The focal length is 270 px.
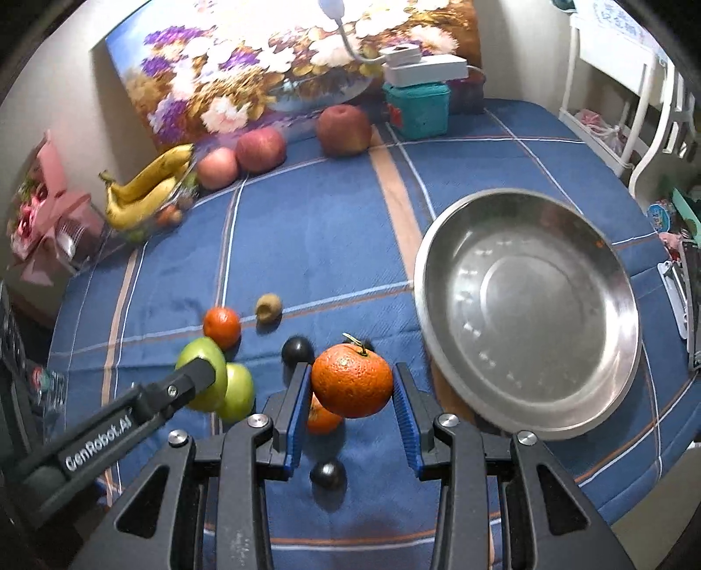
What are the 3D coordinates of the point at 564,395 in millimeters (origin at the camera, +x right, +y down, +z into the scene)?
(177, 78, 158)

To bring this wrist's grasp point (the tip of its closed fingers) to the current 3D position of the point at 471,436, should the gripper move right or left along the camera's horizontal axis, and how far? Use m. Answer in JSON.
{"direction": "right", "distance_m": 0.036}

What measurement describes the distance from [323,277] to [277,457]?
196 mm

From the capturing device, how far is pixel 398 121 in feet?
1.059

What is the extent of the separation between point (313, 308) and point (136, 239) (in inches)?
14.67

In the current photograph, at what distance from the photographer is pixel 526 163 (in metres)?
0.275

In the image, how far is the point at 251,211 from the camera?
318 mm

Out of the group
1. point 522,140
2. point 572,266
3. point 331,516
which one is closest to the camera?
point 331,516

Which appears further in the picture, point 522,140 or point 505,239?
point 522,140

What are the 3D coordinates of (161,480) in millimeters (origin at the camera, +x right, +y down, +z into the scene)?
(-54, 51, 50)

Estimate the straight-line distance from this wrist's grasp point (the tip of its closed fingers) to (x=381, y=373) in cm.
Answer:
2.2

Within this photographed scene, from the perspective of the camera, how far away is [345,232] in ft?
0.879

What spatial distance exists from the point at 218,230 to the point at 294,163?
0.147 meters

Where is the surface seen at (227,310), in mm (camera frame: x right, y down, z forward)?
(-112, 8, 230)

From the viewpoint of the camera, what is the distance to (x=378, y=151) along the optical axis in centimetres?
32.4

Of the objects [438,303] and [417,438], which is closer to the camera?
[417,438]

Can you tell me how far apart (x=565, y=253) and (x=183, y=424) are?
16.80 inches

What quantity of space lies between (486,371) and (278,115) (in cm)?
44.3

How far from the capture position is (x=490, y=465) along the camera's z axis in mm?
63

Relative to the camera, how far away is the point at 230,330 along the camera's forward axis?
22.4 centimetres

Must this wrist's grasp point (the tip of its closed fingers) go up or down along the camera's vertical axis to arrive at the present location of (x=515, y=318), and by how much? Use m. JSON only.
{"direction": "up", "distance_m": 0.022}

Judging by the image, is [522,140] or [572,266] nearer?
[572,266]

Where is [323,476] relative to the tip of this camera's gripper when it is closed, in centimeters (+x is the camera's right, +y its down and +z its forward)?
(-1.9, 8.7, 3.2)

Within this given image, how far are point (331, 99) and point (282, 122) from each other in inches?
3.42

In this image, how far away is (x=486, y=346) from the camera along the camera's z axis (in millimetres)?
195

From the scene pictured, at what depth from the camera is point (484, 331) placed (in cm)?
20.1

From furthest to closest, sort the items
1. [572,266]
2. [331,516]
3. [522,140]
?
[522,140]
[572,266]
[331,516]
